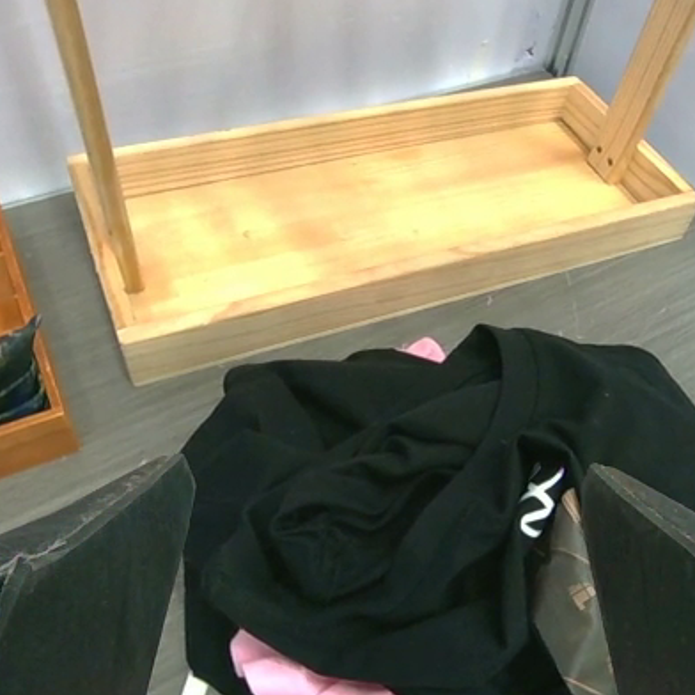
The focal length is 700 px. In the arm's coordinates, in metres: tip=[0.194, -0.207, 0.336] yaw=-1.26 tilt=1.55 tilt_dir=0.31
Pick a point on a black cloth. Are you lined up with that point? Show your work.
Black cloth: at (373, 481)
Spot straight below the gripper: (345, 680)
Offset right in the image ≈ 0.007 m
Offset up in the image ≈ 0.082 m
Image right, in the arm's axes = (cos(yaw), sin(yaw)) = (cos(-1.26), sin(-1.26)) = (0.306, -0.952)
Image up, in the arm's axes = (-sin(yaw), cos(yaw)) = (0.952, 0.306)
Move = offset right × image right + offset up × image up = 0.007 × (0.306, -0.952) + 0.082 × (0.952, 0.306) = (0.080, 0.018) m
New position = tip + move = (0.194, -0.207) + (0.080, 0.018) = (0.274, -0.189) m
Length of the move = √(0.080² + 0.018²) = 0.082 m
Lined up (within 0.02 m)? 0.082 ≥ 0.02, so no
